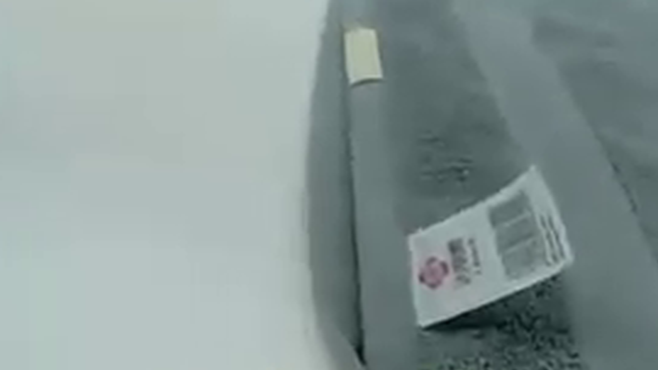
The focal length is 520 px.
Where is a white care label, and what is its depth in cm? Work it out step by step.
Pixel: (500, 249)
Opposite edges: (412, 287), (558, 214)
Size in the image = √((558 - 412)² + (287 - 214)²) = 163 px
True size ≈ 4.5 cm
Distance from the camera = focal length × true size / size in the image = 520 × 4.5 / 163 = 14.4 cm
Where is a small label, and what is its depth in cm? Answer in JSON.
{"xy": [364, 66], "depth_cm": 22.2}
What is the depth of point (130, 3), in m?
0.272
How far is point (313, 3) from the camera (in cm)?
28.3
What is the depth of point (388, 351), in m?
0.127
